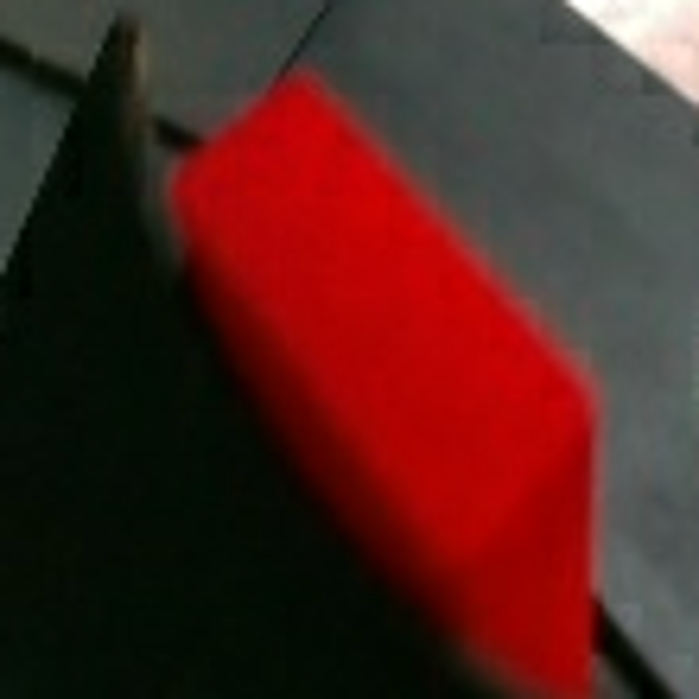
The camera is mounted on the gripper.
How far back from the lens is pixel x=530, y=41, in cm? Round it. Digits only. 50
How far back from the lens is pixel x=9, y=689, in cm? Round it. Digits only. 16
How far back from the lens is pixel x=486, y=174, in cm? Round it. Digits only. 45
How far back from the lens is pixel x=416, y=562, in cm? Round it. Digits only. 11
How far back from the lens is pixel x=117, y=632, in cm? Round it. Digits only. 14
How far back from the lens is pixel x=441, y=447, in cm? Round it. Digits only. 11
